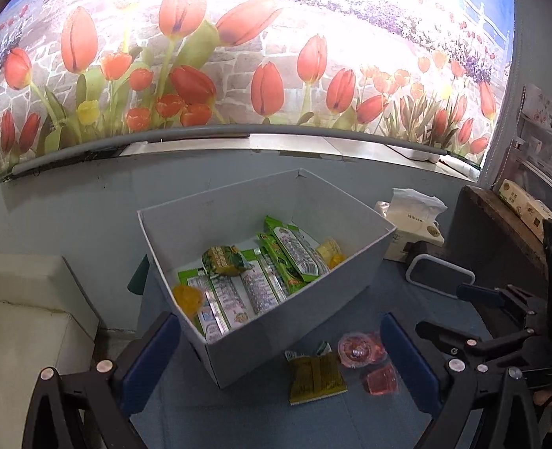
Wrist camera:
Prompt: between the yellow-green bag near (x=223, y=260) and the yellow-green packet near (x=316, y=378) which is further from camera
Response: the yellow-green bag

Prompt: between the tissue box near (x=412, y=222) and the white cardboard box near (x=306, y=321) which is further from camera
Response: the tissue box

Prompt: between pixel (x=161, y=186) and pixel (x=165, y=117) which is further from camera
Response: pixel (x=161, y=186)

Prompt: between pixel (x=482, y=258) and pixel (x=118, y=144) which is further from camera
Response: pixel (x=482, y=258)

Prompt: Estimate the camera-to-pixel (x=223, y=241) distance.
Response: 394 mm

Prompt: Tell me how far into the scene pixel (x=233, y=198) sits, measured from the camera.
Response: 366 mm

